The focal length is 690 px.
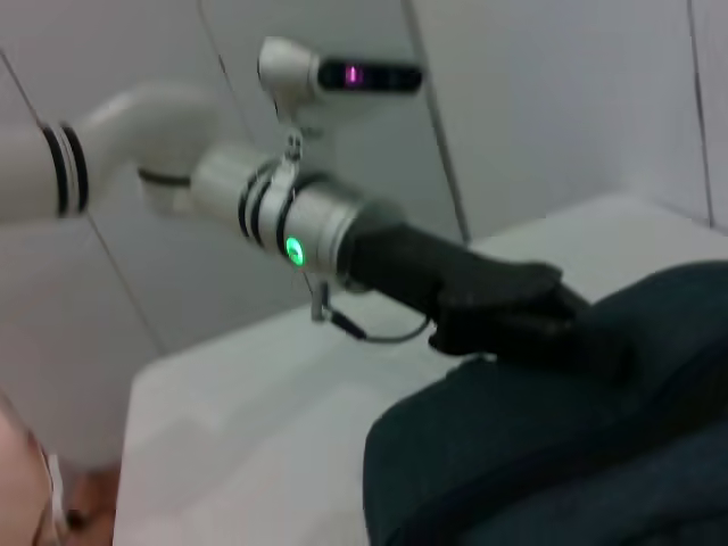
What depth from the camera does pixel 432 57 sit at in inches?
51.45

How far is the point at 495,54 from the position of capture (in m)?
1.028

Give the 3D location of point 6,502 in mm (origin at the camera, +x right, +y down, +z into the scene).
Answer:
(-1023, 634, 1944)

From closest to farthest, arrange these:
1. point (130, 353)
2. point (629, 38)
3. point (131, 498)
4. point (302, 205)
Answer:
1. point (302, 205)
2. point (131, 498)
3. point (629, 38)
4. point (130, 353)

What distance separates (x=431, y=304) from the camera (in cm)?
40.8

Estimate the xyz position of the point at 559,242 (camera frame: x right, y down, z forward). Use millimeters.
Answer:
(212, -37, 779)

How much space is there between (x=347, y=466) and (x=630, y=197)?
49.2 cm

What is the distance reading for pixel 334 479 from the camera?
53.9 centimetres

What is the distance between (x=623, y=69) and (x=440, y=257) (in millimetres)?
436

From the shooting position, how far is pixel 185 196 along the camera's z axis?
526 millimetres

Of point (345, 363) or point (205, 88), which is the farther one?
point (205, 88)

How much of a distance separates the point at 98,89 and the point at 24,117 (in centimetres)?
14.5

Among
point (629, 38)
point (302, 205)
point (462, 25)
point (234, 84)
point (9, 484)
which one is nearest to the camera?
point (302, 205)

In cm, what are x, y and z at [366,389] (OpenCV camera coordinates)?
(-0.4, 10.5, 63.3)

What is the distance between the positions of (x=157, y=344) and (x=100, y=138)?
1167 millimetres

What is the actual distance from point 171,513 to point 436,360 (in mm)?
263

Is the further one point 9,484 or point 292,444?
point 9,484

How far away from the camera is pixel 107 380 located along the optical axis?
5.373 feet

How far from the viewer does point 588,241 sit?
2.513ft

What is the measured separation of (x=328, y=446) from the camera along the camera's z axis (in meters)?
0.576

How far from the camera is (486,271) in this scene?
1.299 ft

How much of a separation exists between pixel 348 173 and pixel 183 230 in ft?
1.204

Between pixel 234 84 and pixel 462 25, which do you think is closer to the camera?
pixel 462 25
